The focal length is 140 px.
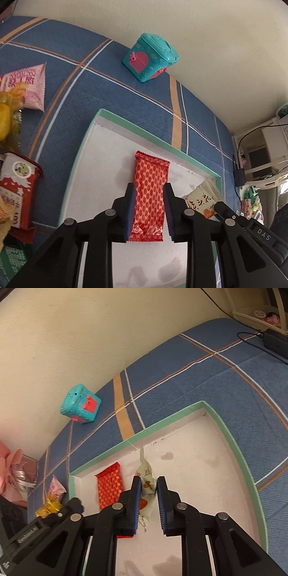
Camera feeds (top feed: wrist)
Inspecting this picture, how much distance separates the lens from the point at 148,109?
0.235 metres

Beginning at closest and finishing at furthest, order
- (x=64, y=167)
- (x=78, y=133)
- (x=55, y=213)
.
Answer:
1. (x=55, y=213)
2. (x=64, y=167)
3. (x=78, y=133)

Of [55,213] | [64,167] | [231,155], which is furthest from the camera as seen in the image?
[231,155]

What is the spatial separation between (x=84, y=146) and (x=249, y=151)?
0.977 metres

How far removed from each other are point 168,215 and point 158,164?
110 millimetres

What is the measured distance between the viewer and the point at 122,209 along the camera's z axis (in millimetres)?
75

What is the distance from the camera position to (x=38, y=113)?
124 millimetres

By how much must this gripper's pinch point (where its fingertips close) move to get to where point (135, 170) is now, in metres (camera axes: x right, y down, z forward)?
(-0.015, -0.009, 0.044)

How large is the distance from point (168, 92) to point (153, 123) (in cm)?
12.3

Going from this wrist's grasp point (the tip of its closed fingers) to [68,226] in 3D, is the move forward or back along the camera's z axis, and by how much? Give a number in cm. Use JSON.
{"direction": "back", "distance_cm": 7.2}

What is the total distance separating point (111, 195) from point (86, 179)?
0.034m

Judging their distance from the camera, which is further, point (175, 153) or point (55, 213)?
point (175, 153)

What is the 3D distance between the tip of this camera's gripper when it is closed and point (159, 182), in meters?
0.056

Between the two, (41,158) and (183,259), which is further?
(183,259)

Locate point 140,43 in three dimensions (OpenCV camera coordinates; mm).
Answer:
(-8, -188, 202)

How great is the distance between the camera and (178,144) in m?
0.254

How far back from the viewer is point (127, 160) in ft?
0.584

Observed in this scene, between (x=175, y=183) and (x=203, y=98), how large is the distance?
369mm

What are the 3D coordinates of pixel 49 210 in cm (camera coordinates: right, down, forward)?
(-9.7, 6.5, 10.2)

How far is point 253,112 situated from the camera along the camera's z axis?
459 mm

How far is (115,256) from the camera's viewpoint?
119mm

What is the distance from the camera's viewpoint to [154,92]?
267 mm

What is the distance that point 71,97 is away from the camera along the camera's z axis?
156mm

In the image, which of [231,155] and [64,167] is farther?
[231,155]

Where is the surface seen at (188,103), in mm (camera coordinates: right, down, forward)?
(120, -113, 350)

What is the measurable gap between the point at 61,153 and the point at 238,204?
0.567m

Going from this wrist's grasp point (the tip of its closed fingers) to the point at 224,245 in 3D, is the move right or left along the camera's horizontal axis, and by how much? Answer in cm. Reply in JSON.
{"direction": "right", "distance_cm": 4.0}
